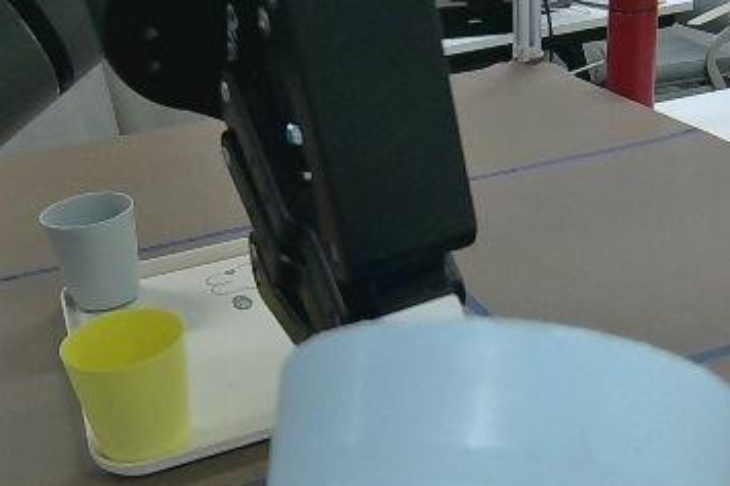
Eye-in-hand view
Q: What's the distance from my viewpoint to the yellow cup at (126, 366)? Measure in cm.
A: 62.4
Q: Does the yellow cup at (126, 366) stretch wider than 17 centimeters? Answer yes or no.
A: no
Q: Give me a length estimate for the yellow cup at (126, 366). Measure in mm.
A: 98
